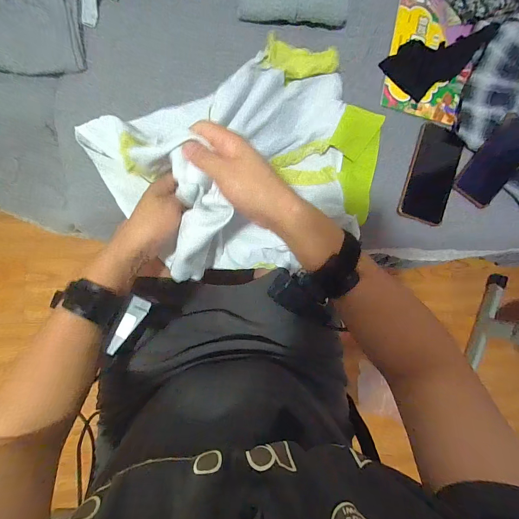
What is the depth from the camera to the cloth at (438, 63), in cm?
51.4
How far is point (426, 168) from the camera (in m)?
0.511
